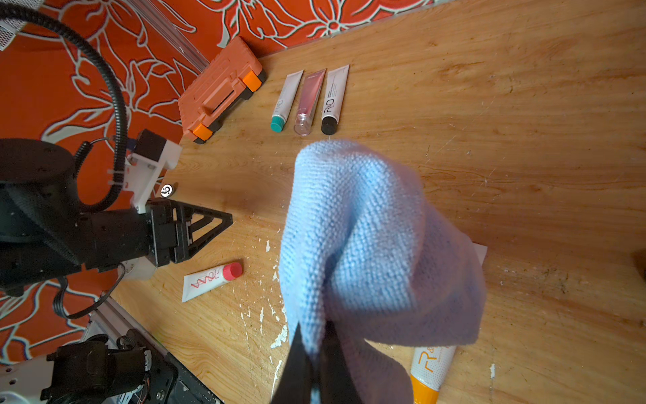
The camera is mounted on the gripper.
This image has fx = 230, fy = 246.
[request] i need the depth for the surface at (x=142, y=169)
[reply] ~27.1 centimetres
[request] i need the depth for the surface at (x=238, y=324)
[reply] ~38.5 centimetres
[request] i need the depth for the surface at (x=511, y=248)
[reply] ~25.4 centimetres
